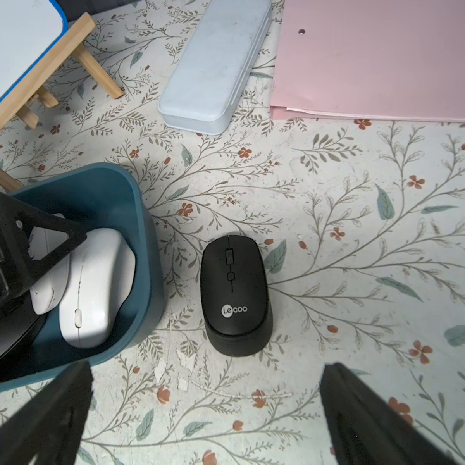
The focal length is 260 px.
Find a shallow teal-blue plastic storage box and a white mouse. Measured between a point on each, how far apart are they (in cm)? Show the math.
Shallow teal-blue plastic storage box: at (94, 194), depth ≈ 27.5 cm
White mouse: at (102, 260), depth ≈ 25.0 cm
Difference across the image ≈ 6.4 cm
Depth difference = 27.5 − 25.0 = 2.5 cm
Total distance = √(difference across the image² + depth difference²) = √(6.4² + 2.5²) = 6.9 cm
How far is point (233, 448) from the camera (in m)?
0.204
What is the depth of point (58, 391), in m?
0.077
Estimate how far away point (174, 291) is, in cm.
26.0
